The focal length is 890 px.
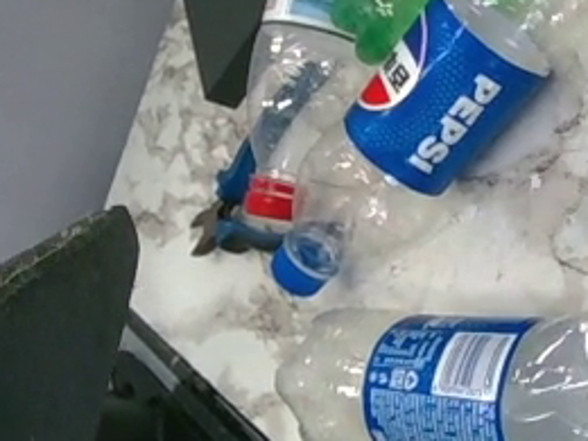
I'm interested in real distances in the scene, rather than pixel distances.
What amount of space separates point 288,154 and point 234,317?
0.12 meters

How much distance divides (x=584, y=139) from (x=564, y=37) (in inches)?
2.06

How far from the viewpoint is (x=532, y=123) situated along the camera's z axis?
38.6cm

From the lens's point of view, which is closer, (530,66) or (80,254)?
(80,254)

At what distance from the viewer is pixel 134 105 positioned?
2.755ft

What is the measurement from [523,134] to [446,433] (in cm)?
14.4

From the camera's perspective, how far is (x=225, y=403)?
0.56m

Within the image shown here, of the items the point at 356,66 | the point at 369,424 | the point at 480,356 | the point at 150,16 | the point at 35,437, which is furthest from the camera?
the point at 150,16

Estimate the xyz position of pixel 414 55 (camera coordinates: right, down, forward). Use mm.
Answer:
(51, -70, 370)

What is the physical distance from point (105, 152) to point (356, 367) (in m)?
0.53

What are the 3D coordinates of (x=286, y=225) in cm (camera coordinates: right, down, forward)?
(-0.3, 0.2, 50.0)

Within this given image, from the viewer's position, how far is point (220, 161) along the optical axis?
0.64 meters

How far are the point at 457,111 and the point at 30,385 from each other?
0.28m

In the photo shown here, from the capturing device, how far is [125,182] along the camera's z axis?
2.534ft

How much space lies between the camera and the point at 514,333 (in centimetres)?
30.5

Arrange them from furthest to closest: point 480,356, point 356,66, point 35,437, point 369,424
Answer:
point 356,66 → point 369,424 → point 480,356 → point 35,437

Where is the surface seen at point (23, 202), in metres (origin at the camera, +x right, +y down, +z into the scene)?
(-0.233, -0.019, 0.819)

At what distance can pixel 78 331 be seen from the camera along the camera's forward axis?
0.440 ft

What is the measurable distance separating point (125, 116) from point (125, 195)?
0.11m

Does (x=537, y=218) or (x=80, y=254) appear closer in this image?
(x=80, y=254)

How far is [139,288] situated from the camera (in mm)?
699

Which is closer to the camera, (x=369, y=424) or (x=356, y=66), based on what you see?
(x=369, y=424)

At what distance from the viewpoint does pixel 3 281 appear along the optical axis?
118 millimetres
